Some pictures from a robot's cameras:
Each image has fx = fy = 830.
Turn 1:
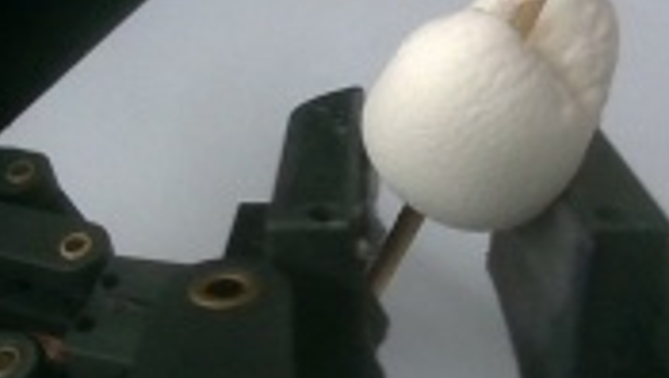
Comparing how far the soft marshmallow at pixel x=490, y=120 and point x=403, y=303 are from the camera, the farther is point x=403, y=303.
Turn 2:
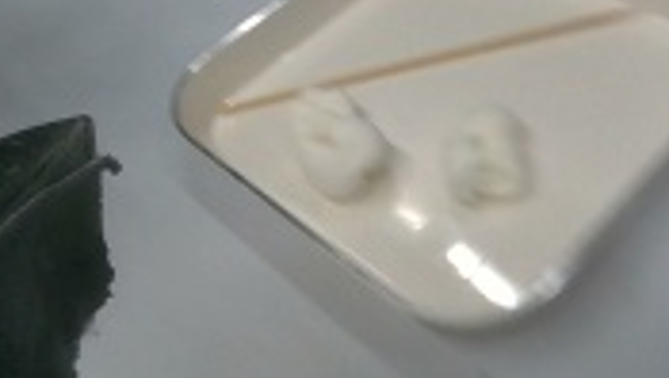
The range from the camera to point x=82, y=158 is 8.9 cm.
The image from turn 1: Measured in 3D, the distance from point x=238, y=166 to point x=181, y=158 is 3.4 cm.
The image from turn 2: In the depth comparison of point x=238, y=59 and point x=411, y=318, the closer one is point x=411, y=318.
